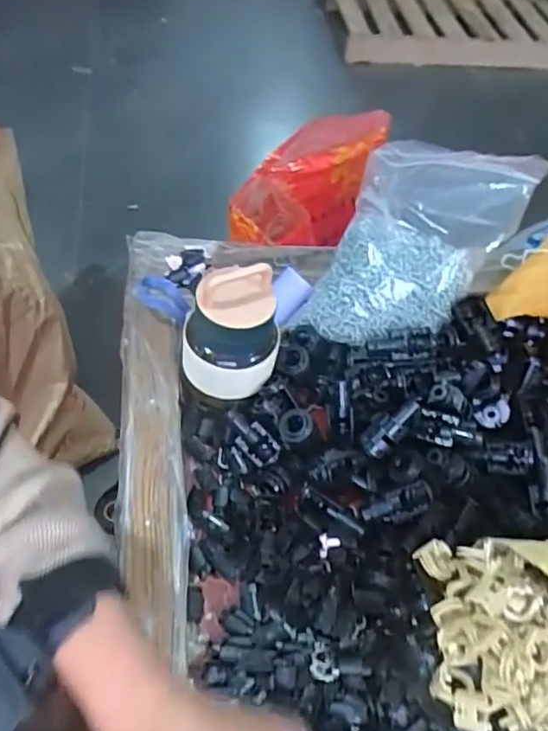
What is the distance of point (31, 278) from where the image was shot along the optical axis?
33.44 inches

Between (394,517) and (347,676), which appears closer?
(347,676)

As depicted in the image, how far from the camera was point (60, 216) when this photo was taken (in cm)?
160.0

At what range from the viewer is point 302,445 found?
44.5 cm

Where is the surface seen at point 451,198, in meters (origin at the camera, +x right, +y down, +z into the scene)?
(0.154, -0.146, 0.501)

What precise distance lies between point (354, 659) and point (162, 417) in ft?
0.73

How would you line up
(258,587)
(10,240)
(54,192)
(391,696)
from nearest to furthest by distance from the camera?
(391,696), (258,587), (10,240), (54,192)

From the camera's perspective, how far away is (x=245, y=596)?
0.39m

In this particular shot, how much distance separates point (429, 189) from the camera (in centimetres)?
48.8

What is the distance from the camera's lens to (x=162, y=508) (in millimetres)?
401

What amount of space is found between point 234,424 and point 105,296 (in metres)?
1.19

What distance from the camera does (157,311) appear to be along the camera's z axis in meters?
0.50

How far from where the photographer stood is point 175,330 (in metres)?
0.51

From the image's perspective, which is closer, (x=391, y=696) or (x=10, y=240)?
(x=391, y=696)

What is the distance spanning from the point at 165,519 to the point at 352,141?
25.29 inches

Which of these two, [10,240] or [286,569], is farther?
[10,240]

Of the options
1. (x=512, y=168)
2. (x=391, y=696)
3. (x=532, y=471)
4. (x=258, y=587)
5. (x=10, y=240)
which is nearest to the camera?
(x=391, y=696)

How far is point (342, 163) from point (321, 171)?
0.108 ft

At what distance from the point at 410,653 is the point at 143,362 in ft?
0.98

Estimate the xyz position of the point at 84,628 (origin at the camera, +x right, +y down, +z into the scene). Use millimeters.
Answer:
(-86, 119, 241)

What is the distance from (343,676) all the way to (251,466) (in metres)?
0.16

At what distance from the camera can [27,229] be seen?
88.7 centimetres

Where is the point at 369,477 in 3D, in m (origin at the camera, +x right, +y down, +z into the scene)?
(0.073, 0.088, 0.435)
